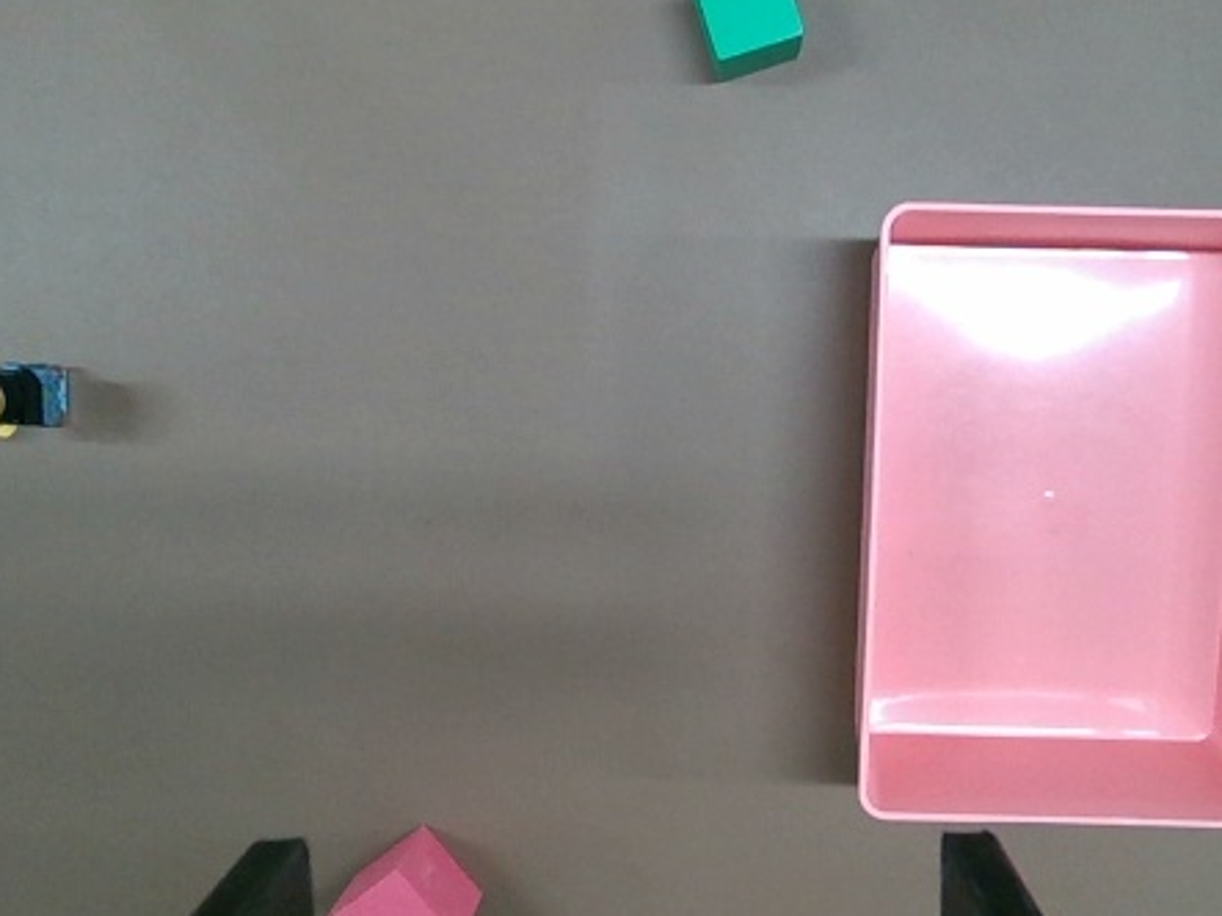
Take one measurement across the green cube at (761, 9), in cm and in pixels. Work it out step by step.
Real size ≈ 5.1 cm
Opposite edges: (704, 25), (795, 0)
Apparent size = √((795 − 704)² + (25 − 0)²) = 94 px
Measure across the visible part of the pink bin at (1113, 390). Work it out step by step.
Real size ≈ 32.6 cm
Opposite edges: (1097, 821), (1121, 212)
Apparent size = √((1121 − 1097)² + (821 − 212)²) = 609 px
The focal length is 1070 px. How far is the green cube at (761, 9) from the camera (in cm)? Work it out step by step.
Depth = focal length × real size ÷ apparent size = 1070 × 5.1 ÷ 94 = 58.1 cm
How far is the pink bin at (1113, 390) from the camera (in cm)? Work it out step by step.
Depth = focal length × real size ÷ apparent size = 1070 × 32.6 ÷ 609 = 57.3 cm
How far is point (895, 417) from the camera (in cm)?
64.2
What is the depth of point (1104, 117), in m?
0.617
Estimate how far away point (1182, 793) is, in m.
0.596
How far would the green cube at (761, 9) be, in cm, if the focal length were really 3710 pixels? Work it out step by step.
Depth = focal length × real size ÷ apparent size = 3710 × 5.1 ÷ 94 = 201.3 cm
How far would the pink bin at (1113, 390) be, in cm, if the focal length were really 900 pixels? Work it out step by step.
Depth = focal length × real size ÷ apparent size = 900 × 32.6 ÷ 609 = 48.2 cm
